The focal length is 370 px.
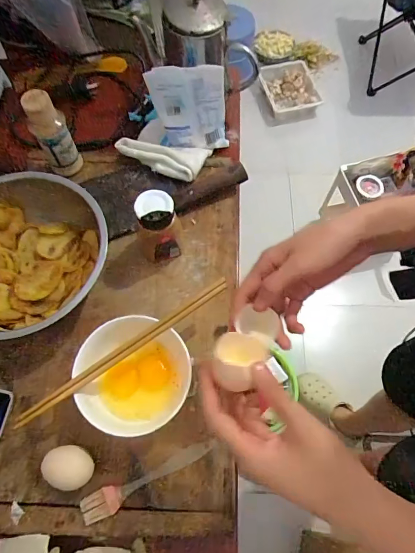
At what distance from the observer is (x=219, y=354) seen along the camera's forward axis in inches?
11.35

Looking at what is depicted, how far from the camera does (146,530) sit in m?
0.392

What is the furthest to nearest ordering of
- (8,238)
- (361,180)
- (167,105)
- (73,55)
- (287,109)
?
1. (287,109)
2. (361,180)
3. (73,55)
4. (167,105)
5. (8,238)

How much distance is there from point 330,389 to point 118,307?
35.37 inches

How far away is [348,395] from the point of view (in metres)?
1.153

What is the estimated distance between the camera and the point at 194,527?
396mm

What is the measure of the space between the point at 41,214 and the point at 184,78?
28.1 cm

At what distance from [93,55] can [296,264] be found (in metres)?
0.640

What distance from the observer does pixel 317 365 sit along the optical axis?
1.188 meters

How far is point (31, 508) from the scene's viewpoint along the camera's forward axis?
1.309ft

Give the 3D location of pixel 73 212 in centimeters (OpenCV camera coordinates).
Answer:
(-19.2, -9.2, 52.4)

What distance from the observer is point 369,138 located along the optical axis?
1.894 meters

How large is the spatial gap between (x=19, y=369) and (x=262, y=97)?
5.249 ft

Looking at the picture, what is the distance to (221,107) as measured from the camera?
0.589m

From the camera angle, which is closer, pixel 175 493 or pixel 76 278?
pixel 175 493

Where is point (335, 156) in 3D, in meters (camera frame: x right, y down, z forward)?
(0.670, -0.626, 1.913)

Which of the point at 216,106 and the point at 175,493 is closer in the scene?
the point at 175,493

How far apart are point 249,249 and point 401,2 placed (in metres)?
1.206

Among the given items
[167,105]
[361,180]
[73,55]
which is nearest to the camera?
[167,105]

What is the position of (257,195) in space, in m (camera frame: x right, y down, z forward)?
(0.251, -0.404, 1.837)

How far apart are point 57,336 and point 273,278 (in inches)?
12.10

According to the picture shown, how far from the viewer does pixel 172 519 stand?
397mm

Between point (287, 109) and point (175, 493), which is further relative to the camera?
point (287, 109)
